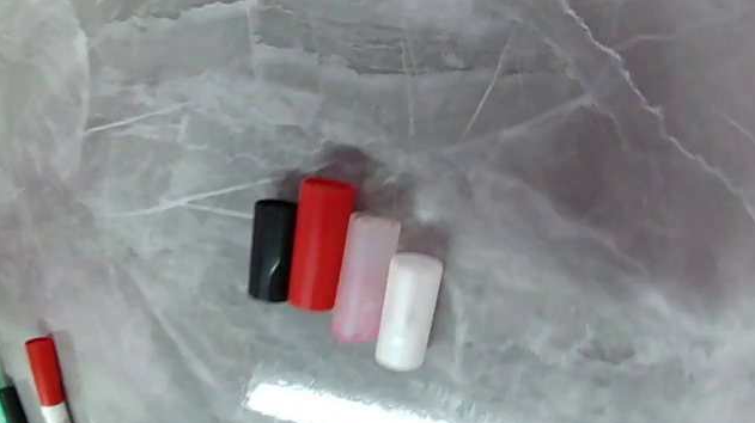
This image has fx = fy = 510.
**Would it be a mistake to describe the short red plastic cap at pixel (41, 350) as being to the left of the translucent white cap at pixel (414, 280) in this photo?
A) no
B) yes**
A)

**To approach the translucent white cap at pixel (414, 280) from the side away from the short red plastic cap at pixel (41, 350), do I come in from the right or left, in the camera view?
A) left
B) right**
B)

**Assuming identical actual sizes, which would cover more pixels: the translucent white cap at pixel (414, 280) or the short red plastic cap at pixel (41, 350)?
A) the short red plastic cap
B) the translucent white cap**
B)

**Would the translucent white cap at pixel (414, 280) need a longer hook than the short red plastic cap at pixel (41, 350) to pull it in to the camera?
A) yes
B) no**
B)

